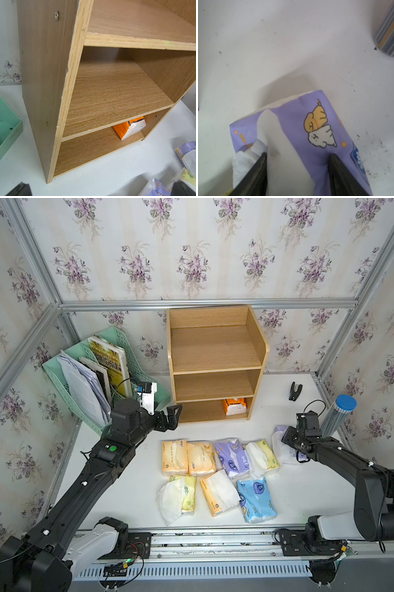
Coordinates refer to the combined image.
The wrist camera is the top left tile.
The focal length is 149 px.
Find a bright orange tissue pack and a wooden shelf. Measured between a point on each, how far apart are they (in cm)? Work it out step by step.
Bright orange tissue pack: pixel (129, 127), depth ≈ 41.3 cm
Wooden shelf: pixel (110, 88), depth ≈ 34.5 cm
Offset across the image ≈ 10.9 cm
Depth offset = 41.3 − 34.5 = 6.8 cm
Straight-line distance = √(offset across the image² + depth offset²) = √(10.9² + 6.8²) = 12.8 cm
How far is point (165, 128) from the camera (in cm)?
58.3
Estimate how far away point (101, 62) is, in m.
0.410
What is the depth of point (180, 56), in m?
0.355
